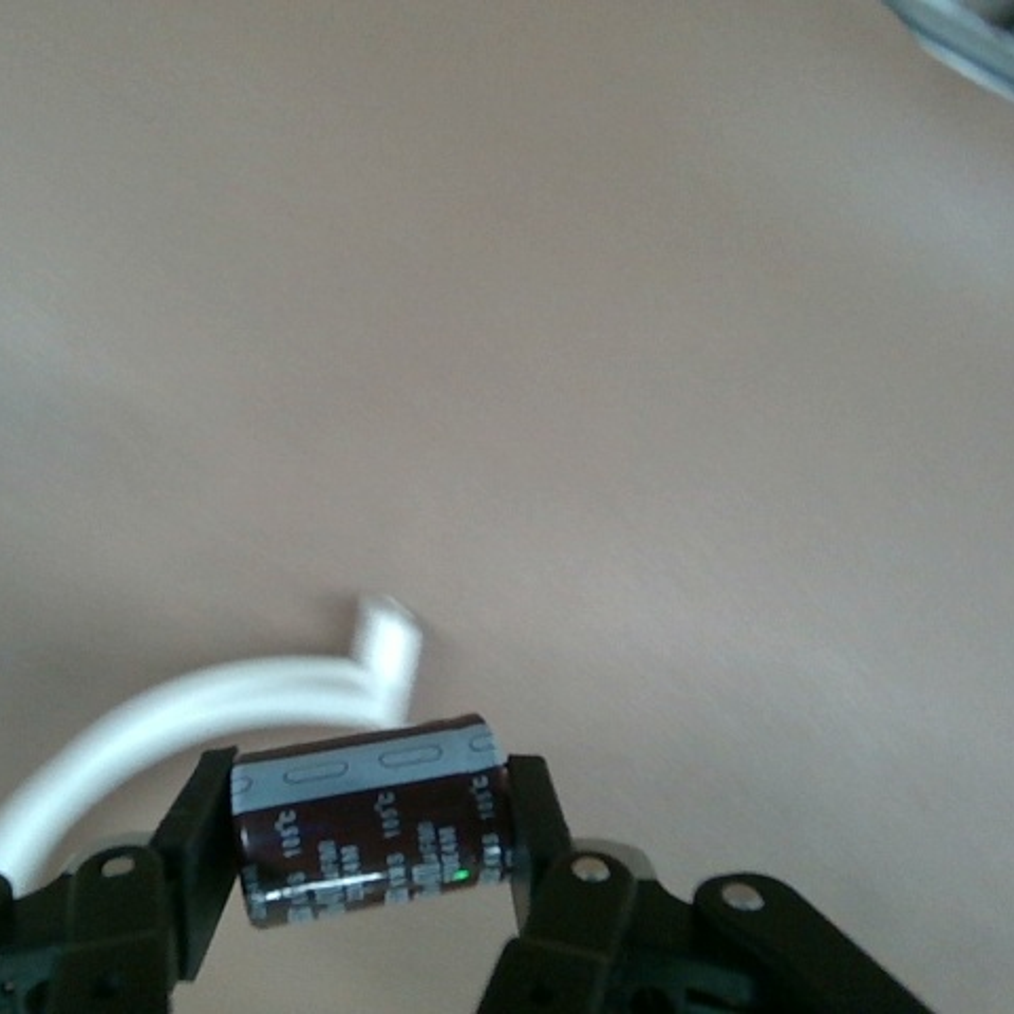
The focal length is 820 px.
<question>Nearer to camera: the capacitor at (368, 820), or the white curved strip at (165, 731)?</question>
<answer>The capacitor.</answer>
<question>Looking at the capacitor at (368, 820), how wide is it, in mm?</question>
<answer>Approximately 28 millimeters.</answer>
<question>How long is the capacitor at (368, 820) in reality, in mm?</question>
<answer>Approximately 47 millimeters.</answer>
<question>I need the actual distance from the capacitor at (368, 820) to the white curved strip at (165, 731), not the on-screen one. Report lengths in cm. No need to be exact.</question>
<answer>Approximately 7 centimeters.</answer>
